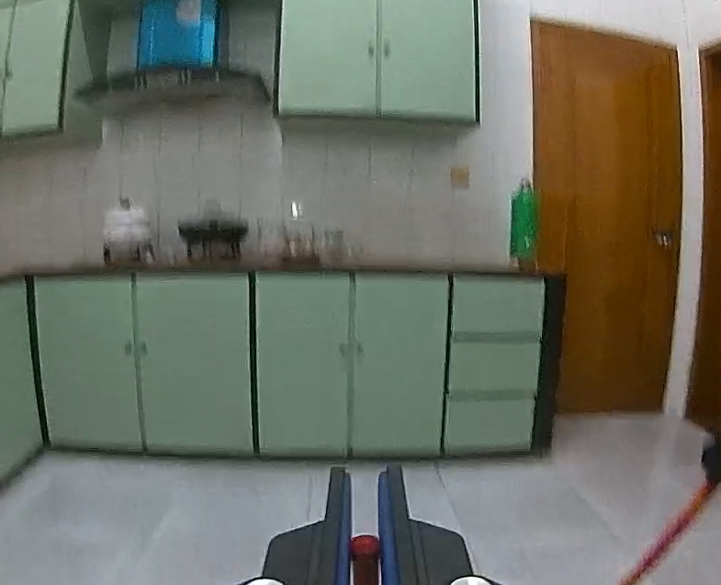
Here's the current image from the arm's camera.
point x=188, y=19/point x=704, y=172 farther from lens: point x=704, y=172
depth at point x=67, y=35: 2.0 meters
point x=231, y=325 observed depth: 2.0 meters
measured depth of point x=398, y=339: 2.1 meters
